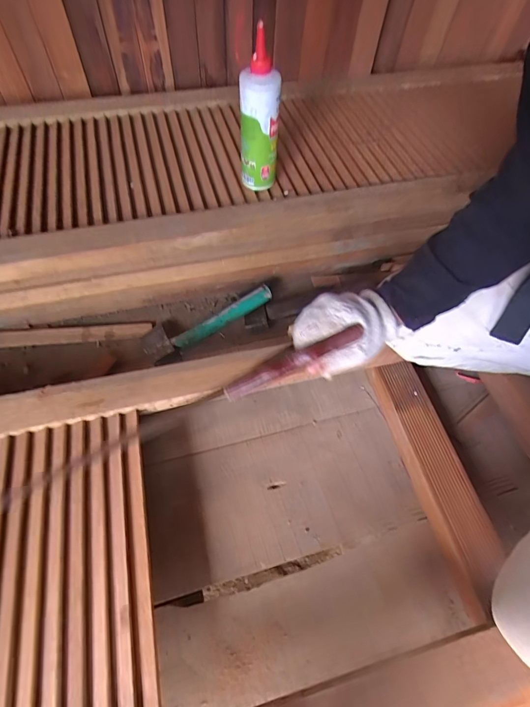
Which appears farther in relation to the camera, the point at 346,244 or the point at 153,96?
the point at 153,96

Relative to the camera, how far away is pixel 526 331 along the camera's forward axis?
18.40 inches

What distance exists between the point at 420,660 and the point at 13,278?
781mm

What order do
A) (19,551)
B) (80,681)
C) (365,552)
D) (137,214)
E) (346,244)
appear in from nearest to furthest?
(80,681) → (19,551) → (365,552) → (346,244) → (137,214)

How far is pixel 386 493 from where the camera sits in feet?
1.977

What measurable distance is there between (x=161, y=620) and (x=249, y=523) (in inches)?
6.53

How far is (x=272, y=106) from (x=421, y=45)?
72.7 cm

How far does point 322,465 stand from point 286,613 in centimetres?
21.0

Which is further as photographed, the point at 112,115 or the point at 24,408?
the point at 112,115

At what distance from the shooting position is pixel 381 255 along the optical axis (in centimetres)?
81.8

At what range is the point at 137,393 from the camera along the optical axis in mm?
580

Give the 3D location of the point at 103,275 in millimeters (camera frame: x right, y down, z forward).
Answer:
(-288, -140, 668)

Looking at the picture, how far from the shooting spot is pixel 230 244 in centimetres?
68.7

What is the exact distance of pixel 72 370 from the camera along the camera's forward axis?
0.704 metres

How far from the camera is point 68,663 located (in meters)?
0.421

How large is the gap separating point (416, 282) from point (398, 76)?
2.878ft

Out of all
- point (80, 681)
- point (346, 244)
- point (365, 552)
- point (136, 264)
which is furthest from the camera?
point (346, 244)

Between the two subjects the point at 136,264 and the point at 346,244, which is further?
the point at 346,244

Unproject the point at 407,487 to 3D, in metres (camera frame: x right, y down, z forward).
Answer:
(0.232, 0.218, 0.609)

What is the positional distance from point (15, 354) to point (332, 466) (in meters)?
0.613

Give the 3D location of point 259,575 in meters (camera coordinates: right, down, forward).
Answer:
(-0.007, 0.318, 0.538)

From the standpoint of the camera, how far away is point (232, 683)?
47.4 centimetres

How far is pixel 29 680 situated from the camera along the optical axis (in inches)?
16.31
